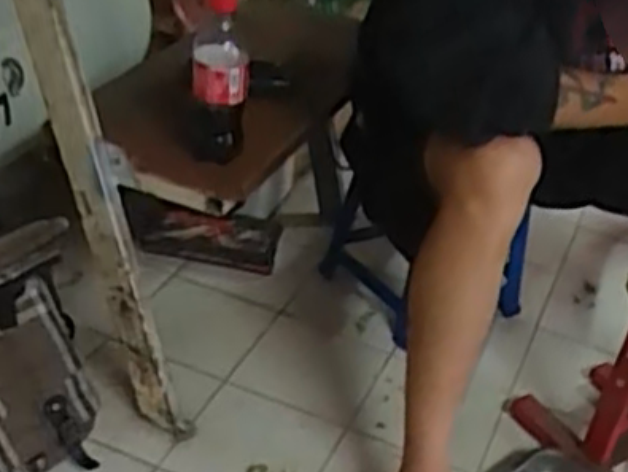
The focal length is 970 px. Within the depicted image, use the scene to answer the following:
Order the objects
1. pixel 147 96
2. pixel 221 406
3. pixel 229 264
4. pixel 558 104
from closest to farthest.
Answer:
pixel 558 104, pixel 147 96, pixel 221 406, pixel 229 264

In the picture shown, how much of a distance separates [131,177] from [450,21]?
395mm

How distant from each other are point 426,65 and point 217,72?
0.753 feet

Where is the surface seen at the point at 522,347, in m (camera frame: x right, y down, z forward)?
(0.336, 0.180, 1.543)

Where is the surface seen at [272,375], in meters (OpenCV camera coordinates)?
(-0.059, 0.205, 1.407)

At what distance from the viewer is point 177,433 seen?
1303mm

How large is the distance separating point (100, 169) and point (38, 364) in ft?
0.831

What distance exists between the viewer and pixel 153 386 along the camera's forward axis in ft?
4.165

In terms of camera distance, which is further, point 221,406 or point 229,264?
point 229,264

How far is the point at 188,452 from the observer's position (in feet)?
4.166

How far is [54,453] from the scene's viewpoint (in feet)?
3.879

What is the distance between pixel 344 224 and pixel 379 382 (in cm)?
31.7

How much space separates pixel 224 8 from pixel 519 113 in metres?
0.316

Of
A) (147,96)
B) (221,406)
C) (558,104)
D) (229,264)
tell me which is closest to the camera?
(558,104)

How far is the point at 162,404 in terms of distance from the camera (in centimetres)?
128.4

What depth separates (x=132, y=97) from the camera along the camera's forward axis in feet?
3.811

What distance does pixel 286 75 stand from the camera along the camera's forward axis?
125.8cm

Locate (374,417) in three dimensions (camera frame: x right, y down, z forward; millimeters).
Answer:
(86, 257, 1355)

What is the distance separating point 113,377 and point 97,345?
0.093m

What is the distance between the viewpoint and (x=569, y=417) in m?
1.398

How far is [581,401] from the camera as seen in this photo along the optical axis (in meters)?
1.447

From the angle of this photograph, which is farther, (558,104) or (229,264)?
(229,264)
